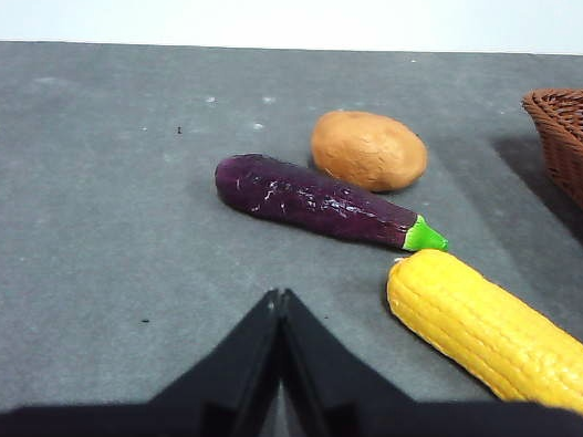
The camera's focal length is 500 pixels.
Suppose a depth-based mist overlay is applied to the picture. Which of the eggplant or the yellow corn cob would be hidden less by the mist?
1. the yellow corn cob 2. the eggplant
1
If the image were flipped horizontally, which would be further left, the yellow corn cob or the eggplant?
1. the eggplant 2. the yellow corn cob
2
If x increases rightward in the image, is the image x of the yellow corn cob minus the image x of the brown potato negative or positive?
1. negative 2. positive
2
If I tell someone to run a cable straight from the camera to one object, which needs more cable, the yellow corn cob or the eggplant?
1. the eggplant 2. the yellow corn cob
1
If a box is put right beside the brown potato on its left-hand side in the picture, is it horizontally closer to the eggplant than the brown potato is?
1. no 2. yes
2
If you slide a card upward over the picture from the bottom, which of the yellow corn cob or the eggplant disappears sooner?
1. the yellow corn cob 2. the eggplant
1
